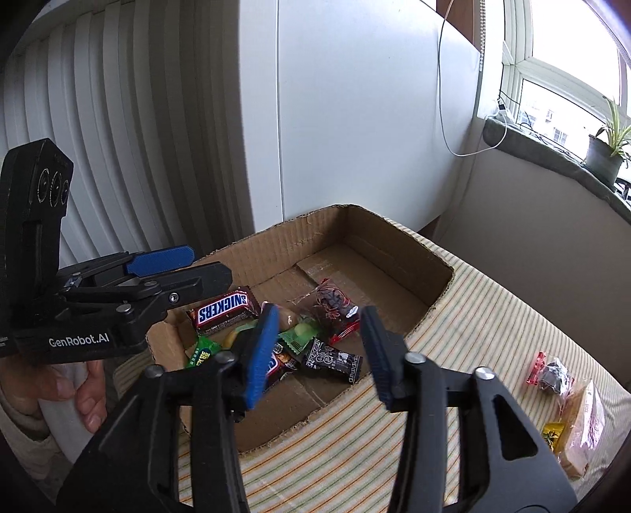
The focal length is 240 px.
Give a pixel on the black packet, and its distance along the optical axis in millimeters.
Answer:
(333, 361), 187 millimeters

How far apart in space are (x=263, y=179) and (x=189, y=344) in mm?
175

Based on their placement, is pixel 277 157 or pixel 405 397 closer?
pixel 405 397

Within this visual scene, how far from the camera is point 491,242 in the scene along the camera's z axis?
1.971 feet

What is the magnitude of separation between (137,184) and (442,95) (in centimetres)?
53.0

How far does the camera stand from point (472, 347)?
0.205 m

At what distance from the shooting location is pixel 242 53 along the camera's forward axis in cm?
13.4

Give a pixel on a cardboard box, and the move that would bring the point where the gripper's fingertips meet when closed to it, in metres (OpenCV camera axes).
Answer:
(394,233), offset (0.084, -0.054, 0.127)

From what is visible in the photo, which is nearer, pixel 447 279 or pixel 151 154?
pixel 447 279

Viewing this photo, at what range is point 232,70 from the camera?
14.5cm

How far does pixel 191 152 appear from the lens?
267 mm

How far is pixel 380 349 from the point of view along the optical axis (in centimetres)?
8.2

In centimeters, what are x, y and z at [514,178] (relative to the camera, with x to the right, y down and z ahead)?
(53.3, -19.1, 47.4)

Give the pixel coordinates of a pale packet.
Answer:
(584, 422)

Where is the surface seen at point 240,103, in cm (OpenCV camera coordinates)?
(-6.0, -11.5, 16.0)

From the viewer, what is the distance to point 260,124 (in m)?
0.183

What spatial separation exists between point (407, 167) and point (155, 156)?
399 mm

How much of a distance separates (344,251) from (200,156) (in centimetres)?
23.0

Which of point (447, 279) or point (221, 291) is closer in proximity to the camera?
point (221, 291)

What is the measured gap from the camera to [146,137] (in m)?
0.218

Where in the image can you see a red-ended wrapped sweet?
(552, 375)
